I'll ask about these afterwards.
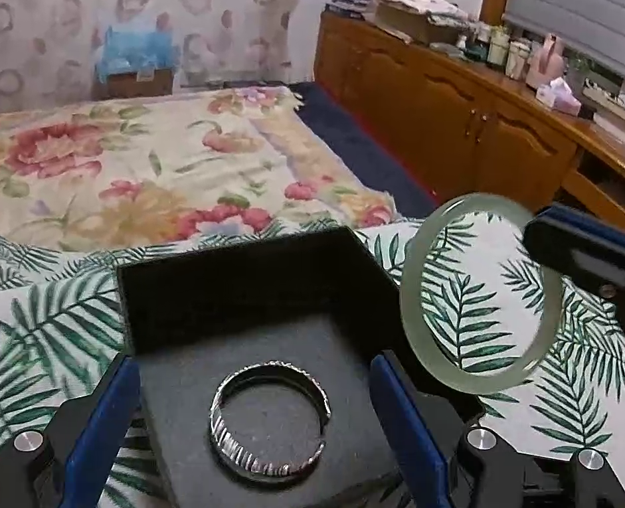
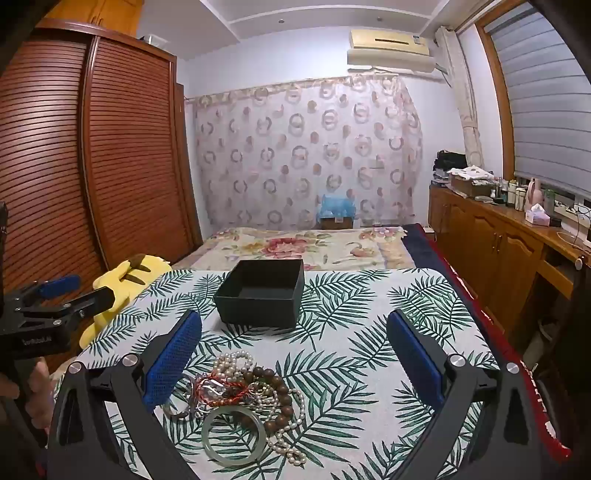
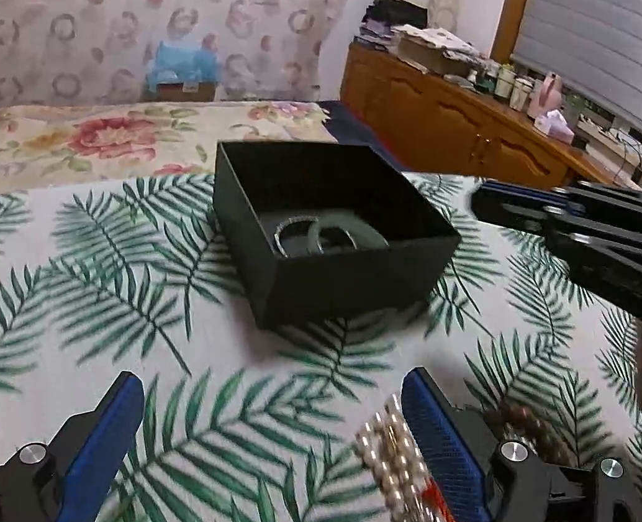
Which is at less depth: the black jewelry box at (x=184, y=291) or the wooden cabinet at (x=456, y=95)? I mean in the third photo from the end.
The black jewelry box
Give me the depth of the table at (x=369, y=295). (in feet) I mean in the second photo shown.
1.3ft
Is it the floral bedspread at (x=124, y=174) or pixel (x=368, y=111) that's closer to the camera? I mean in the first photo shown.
The floral bedspread at (x=124, y=174)
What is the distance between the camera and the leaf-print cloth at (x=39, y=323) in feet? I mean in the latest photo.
0.6ft
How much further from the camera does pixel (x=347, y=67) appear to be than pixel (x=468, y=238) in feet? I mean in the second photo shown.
1.0ft
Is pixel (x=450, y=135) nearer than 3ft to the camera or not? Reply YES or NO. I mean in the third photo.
NO
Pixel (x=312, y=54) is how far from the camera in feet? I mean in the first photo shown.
6.8ft
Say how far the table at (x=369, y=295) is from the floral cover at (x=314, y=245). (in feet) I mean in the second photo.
3.2ft
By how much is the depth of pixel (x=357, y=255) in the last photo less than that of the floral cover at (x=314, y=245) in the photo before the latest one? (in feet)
3.8ft
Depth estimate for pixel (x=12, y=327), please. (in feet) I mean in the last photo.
0.5ft
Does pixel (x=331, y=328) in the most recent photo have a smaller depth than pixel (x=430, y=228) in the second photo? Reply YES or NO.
YES
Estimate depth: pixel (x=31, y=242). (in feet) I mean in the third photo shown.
0.7ft
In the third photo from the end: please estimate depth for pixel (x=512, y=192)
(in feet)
4.2ft
